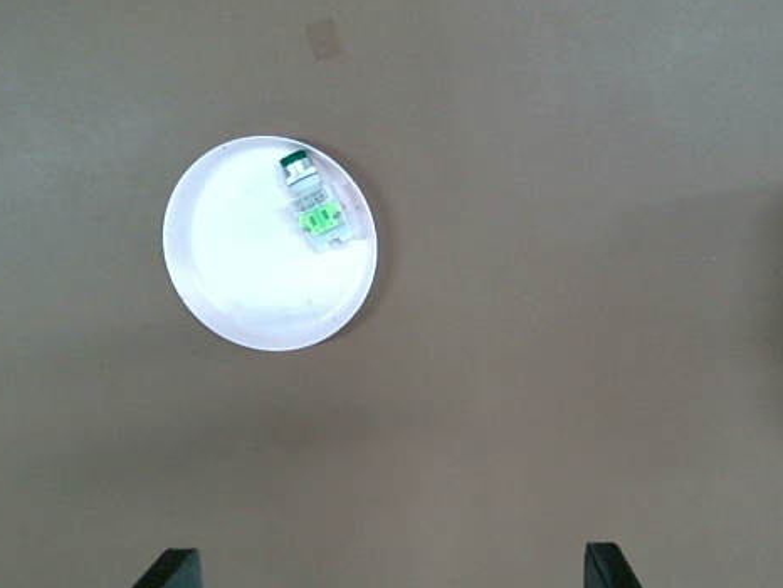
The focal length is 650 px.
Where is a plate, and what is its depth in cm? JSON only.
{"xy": [249, 273], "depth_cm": 57.8}
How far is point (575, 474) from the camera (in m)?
0.616
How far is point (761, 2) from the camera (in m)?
0.519
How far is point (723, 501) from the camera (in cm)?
61.8
